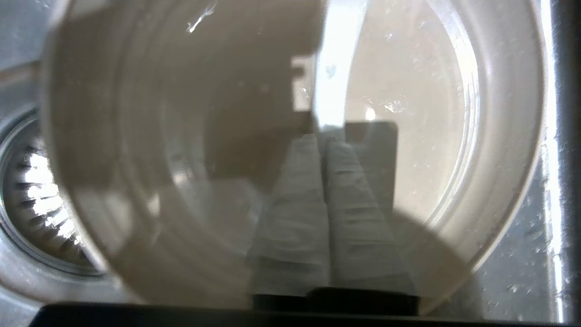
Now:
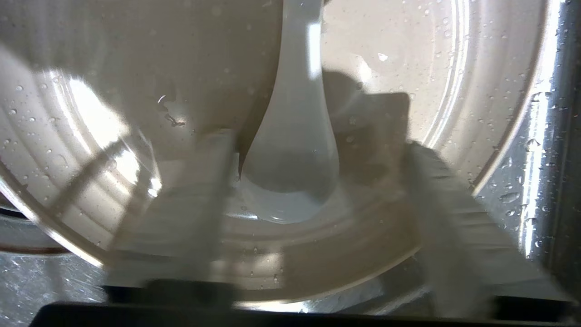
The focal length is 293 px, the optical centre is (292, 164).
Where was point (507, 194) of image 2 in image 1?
[530, 231]
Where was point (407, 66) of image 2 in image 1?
[427, 122]
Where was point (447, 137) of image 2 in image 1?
[469, 182]
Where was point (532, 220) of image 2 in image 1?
[558, 256]
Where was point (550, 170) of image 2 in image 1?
[568, 206]
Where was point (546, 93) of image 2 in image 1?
[554, 137]
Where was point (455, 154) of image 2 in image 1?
[478, 197]
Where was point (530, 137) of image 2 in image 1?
[544, 177]
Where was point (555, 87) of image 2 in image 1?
[560, 132]
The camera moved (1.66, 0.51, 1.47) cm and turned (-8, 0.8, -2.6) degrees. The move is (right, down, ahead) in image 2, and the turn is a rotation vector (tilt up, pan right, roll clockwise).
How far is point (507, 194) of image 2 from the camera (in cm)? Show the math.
In image 1: (530, 231)
Lens distortion: small
With the camera's turn undone = (530, 231) rotated by (8, -0.8, 2.6) degrees = (515, 199)
Parallax in x = 515 - 507 = 8 px, too small to triangulate
Estimated depth ≈ 17.5 cm
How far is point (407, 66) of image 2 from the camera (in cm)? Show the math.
In image 1: (427, 122)
Lens distortion: small
With the camera's turn undone = (427, 122) rotated by (8, -0.8, 2.6) degrees = (429, 86)
Parallax in x = 429 - 407 = 22 px
Pixels from centre = 429 - 292 = 137 px
Depth = (focal length · move right - pixels from centre · move ahead) / parallax = (293 · 1.66 - 137 · 1.47) / 22 = (486.38 - 201.39) / 22 = 284.99 / 22 = 13.0 cm
